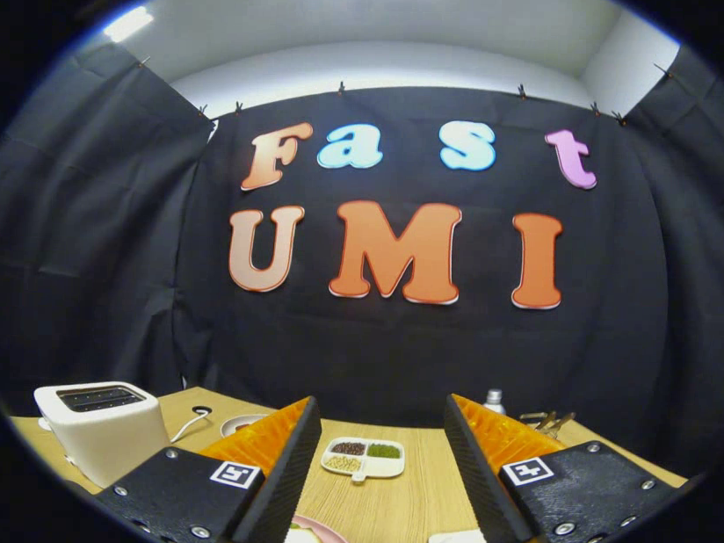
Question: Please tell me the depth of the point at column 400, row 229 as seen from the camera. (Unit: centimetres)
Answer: 83.0 centimetres

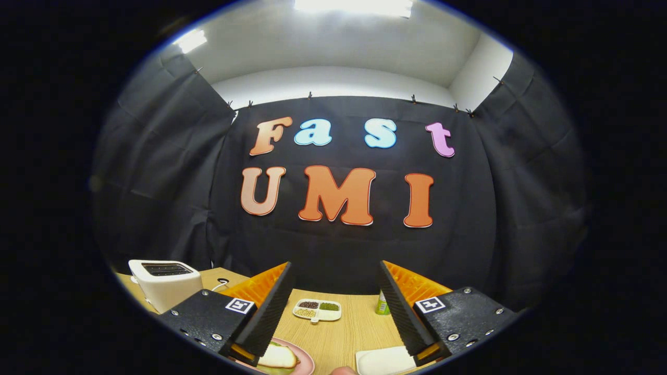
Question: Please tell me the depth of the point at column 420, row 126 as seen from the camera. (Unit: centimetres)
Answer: 94.0 centimetres

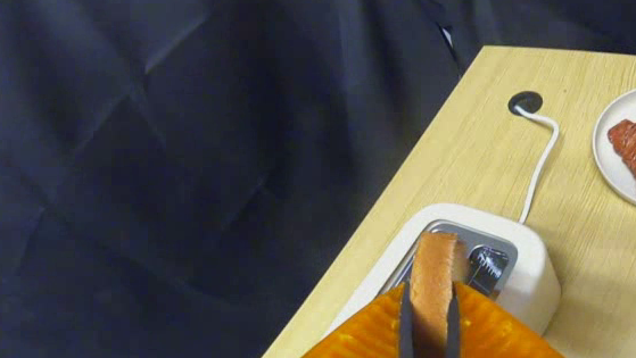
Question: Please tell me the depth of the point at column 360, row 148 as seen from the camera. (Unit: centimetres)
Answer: 95.9 centimetres

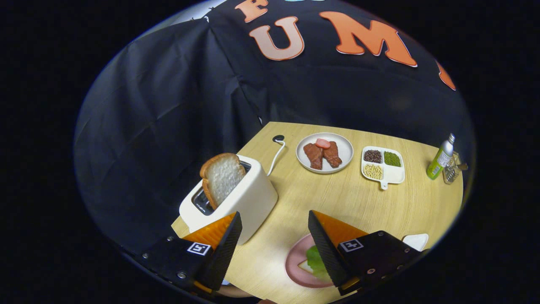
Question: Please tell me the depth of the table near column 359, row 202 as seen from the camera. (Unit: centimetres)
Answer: 30.0 centimetres

